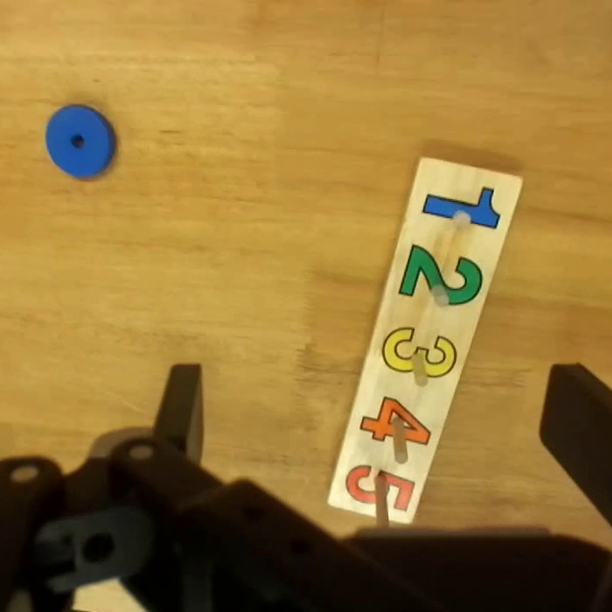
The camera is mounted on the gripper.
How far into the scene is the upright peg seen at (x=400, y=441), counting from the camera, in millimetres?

388 mm.

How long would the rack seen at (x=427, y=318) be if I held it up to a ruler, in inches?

8.7 in.

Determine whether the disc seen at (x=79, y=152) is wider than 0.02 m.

Yes.

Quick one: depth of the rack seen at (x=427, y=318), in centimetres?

36.3 cm.

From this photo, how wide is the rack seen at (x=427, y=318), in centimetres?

5.5 cm.

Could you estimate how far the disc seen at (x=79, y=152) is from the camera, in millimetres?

361 mm.

